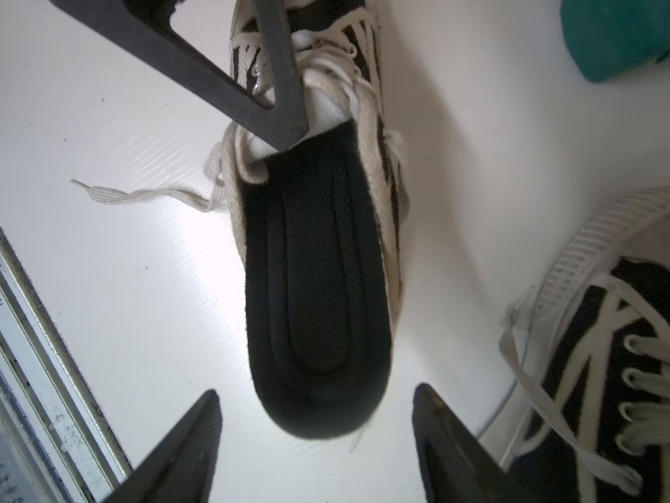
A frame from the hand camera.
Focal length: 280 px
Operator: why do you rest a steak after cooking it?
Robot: Resting lets the juices settle back into the meat so less runs out when you cut it.
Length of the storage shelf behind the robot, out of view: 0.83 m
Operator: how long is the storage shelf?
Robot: The storage shelf is 0.83 m long.
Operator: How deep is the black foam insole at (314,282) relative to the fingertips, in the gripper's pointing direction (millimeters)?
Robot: 42
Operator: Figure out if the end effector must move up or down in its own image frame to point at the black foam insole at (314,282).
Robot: up
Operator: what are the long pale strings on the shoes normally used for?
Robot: Tying the shoes closed
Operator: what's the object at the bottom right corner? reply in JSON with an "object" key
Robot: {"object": "shoe"}
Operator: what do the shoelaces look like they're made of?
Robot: They look like they're made of woven fabric.
